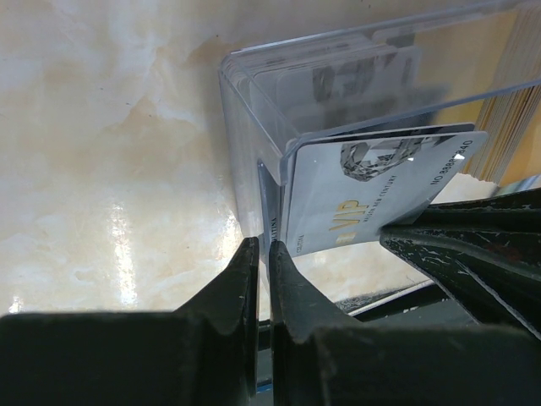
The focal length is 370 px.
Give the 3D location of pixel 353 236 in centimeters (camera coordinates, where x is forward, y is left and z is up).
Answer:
(16.0, -3.6, -1.5)

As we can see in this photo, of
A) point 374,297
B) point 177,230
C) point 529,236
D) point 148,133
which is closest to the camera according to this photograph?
point 529,236

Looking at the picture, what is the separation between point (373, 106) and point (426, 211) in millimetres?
48

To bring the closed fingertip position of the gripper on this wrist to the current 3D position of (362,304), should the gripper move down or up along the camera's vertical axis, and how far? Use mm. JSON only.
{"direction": "down", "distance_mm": 62}

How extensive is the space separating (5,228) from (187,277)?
8.7 centimetres

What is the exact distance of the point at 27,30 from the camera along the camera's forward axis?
101 mm

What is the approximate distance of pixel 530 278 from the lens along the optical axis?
0.114 metres

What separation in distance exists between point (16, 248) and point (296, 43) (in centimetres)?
13.7

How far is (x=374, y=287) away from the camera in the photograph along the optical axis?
0.285 meters

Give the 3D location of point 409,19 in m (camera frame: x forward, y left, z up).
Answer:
(0.145, -0.055, 0.073)

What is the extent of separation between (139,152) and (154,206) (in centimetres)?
2.8

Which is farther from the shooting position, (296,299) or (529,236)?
(529,236)

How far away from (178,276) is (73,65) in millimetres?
115

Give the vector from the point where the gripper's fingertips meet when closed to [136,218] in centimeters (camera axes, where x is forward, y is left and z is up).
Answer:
(0.9, 5.5, 1.3)

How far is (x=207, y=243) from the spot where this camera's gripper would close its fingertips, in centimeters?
4.6

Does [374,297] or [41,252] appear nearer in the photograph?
[41,252]

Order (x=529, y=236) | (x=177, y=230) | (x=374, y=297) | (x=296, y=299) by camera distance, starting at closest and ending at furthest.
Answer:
1. (x=296, y=299)
2. (x=529, y=236)
3. (x=177, y=230)
4. (x=374, y=297)

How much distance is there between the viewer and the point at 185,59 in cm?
12.3

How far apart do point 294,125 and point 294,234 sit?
48mm

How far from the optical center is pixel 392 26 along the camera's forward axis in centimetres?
14.4

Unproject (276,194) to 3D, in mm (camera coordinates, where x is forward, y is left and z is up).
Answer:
(136, -2, 3)

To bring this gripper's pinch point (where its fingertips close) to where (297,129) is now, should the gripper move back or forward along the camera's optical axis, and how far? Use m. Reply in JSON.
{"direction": "back", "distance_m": 0.027}

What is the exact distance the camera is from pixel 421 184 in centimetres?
12.4

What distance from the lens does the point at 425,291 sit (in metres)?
0.327

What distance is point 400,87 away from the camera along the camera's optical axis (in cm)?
13.2

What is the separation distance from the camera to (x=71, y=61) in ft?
0.363

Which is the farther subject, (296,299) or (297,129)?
(297,129)
